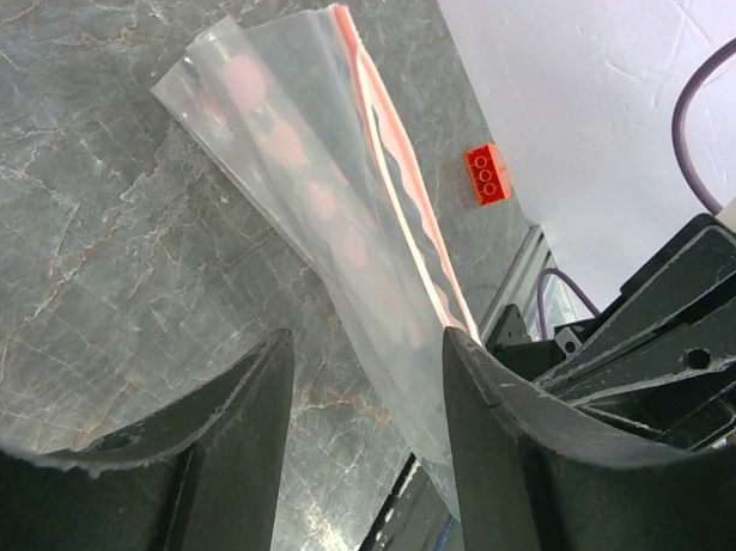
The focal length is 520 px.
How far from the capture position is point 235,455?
8.5cm

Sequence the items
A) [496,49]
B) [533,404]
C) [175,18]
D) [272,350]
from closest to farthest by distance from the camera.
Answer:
[533,404]
[272,350]
[175,18]
[496,49]

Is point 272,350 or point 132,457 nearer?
point 132,457

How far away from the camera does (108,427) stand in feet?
0.718

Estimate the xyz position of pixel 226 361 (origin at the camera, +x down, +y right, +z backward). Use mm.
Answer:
(46, -75, -274)

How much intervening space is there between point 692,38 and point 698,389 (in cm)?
52.5

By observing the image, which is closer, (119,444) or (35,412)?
(119,444)

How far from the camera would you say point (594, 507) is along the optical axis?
5.1 centimetres

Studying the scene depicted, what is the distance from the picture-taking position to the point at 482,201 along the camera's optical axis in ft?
1.933

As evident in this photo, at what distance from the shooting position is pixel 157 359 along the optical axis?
0.798 ft

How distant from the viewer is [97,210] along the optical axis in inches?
9.28

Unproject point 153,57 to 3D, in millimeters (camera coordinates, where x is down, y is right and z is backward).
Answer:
(-117, -115, -278)

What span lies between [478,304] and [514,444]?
0.465 meters

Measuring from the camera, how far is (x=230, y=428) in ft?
0.270

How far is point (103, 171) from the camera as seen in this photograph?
24.2cm

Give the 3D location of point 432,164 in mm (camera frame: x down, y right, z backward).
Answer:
(-111, 65, -519)

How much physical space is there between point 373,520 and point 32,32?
0.327 m

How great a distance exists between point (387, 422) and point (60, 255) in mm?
237

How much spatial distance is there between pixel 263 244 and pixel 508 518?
0.840 feet

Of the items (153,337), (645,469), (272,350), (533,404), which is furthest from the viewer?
(153,337)

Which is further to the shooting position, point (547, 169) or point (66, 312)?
point (547, 169)

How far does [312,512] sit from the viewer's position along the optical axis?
0.974ft

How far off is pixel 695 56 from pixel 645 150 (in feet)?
0.369
